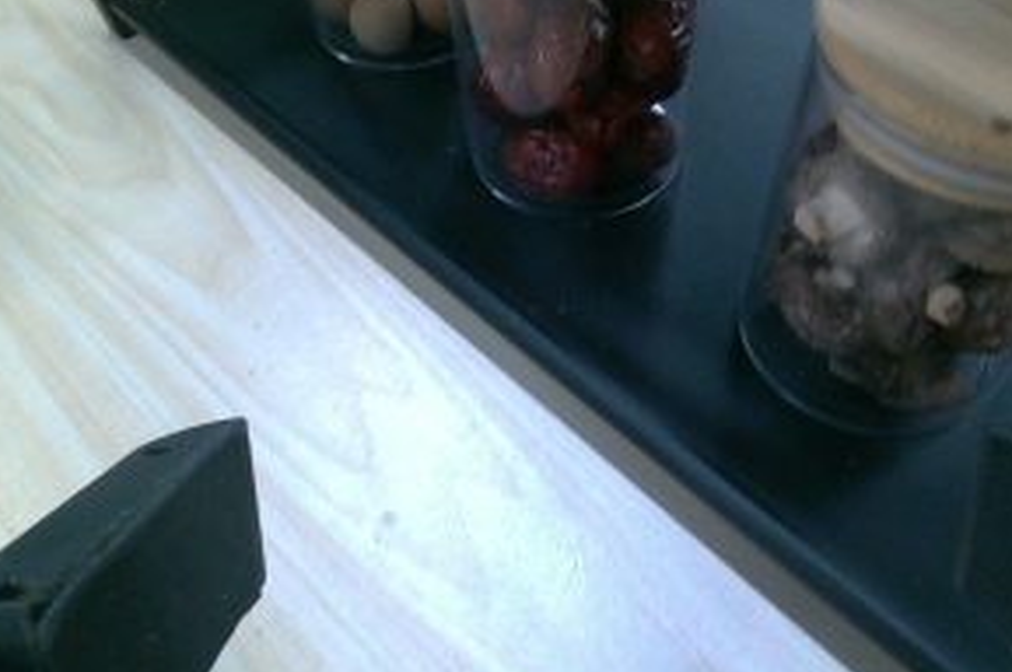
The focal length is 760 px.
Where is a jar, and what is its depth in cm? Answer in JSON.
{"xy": [572, 43], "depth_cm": 17.7}
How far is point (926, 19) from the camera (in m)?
0.12
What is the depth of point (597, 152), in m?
0.20
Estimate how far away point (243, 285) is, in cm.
22.0
